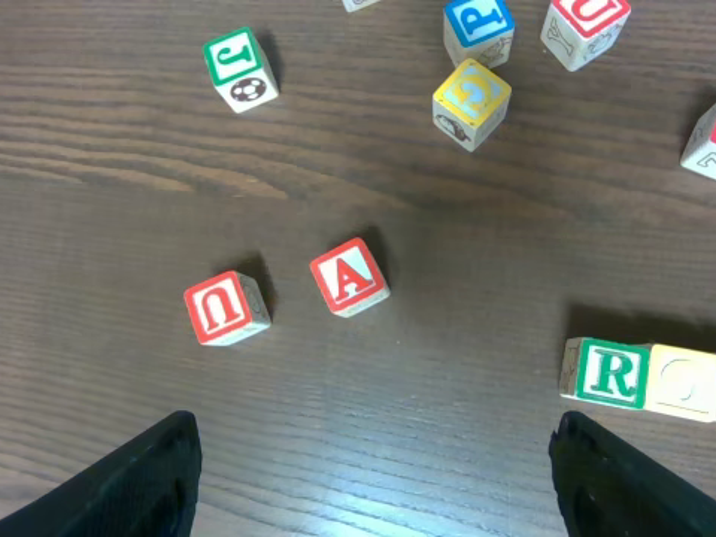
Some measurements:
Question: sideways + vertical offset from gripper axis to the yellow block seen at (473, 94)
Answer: 2.1 inches to the right; 1.7 inches up.

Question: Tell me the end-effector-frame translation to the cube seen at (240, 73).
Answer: 2.9 inches to the left; 2.0 inches up; 8.7 inches forward.

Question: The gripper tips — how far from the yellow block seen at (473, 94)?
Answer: 8.1 inches.

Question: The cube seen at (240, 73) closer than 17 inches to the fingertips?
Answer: Yes.

